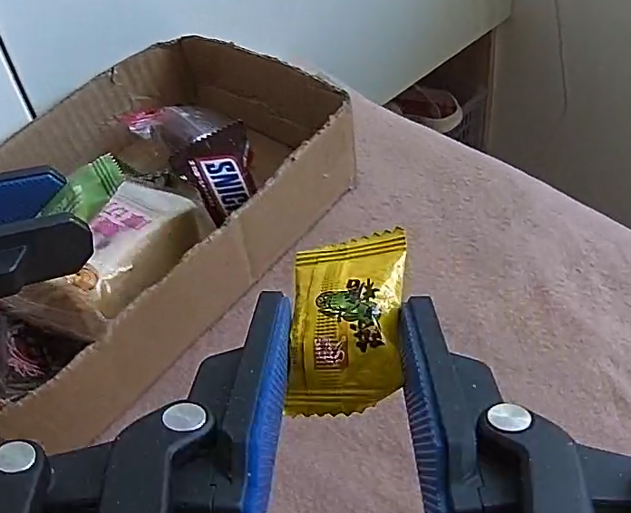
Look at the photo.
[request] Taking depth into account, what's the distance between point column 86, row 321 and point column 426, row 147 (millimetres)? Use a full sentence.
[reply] Point column 426, row 147 lies at a distance from point column 86, row 321 of about 236mm.
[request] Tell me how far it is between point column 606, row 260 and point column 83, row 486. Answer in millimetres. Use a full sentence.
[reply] As the crow flies, point column 606, row 260 to point column 83, row 486 is 282mm.
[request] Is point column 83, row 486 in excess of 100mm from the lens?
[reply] No
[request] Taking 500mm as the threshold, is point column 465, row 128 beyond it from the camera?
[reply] Yes
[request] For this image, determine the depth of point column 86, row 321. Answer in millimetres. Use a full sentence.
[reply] Point column 86, row 321 sits 219mm from the camera.
